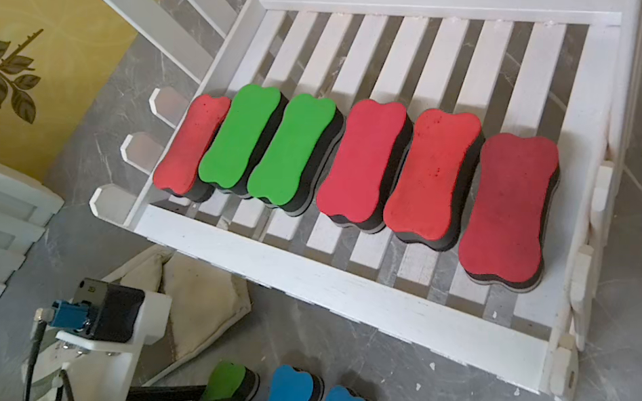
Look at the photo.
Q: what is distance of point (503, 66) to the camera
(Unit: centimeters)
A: 26.4
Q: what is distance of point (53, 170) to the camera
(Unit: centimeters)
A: 69.0
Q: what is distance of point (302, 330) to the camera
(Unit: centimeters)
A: 41.6
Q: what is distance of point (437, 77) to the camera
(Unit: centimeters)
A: 28.0
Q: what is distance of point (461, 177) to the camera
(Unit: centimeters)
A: 22.9
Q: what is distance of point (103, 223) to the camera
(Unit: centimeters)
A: 59.9
